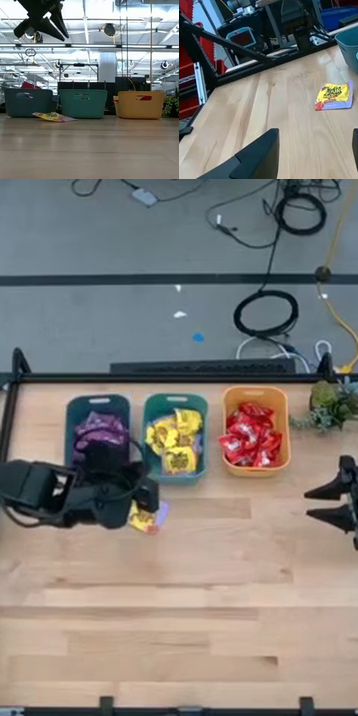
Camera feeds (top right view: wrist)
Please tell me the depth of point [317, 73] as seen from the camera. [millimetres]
581mm
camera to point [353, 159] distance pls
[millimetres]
284mm
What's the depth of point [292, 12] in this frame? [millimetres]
683mm
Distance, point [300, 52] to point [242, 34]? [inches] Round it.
84in
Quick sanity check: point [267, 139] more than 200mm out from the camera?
no
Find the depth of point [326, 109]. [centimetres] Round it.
41cm
